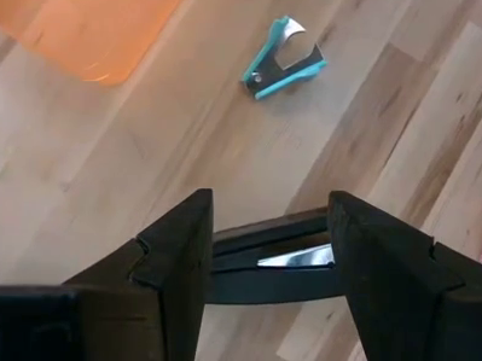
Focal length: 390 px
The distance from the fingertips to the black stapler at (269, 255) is 0.14 meters.
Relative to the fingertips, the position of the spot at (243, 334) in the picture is lower.
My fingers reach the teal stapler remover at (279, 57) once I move 0.02 meters to the right, 0.02 meters up and 0.19 meters forward.
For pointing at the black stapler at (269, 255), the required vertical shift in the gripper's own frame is down.
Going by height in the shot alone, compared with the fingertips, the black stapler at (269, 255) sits lower.
